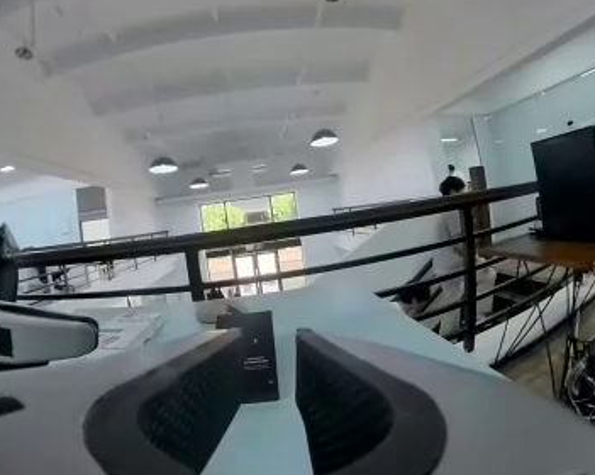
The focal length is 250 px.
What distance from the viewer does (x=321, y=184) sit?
7.871m

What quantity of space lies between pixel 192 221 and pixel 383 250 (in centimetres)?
585.4

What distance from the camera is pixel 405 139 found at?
4338 millimetres

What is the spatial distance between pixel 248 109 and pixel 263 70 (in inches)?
45.92

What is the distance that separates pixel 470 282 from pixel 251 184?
651.2 centimetres

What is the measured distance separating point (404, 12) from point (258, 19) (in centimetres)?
223.4

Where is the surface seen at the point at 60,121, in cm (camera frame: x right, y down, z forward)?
(-421.5, -197.6, 312.6)

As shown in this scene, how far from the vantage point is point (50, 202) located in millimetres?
4539

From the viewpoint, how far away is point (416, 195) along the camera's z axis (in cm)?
446.7

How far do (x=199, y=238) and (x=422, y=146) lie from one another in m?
4.123

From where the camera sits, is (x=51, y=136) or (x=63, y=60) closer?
(x=63, y=60)

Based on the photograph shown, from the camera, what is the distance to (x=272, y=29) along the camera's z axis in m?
2.920

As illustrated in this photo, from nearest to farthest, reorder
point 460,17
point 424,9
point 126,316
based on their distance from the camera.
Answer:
1. point 126,316
2. point 460,17
3. point 424,9

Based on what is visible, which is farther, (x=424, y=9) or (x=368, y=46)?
(x=368, y=46)

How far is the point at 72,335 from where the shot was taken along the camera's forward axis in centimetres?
13.6

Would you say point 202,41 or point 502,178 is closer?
point 202,41

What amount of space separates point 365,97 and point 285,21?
276.2 cm

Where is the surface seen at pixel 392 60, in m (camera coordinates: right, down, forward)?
(1.769, -3.060, 3.809)

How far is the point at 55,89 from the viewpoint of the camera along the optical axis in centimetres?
273.7

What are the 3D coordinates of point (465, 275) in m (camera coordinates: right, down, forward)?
(0.943, 0.231, 1.342)

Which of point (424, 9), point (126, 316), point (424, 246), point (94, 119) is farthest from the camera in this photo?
point (94, 119)

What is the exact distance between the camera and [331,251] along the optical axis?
8064 mm

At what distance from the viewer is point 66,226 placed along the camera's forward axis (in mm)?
4716
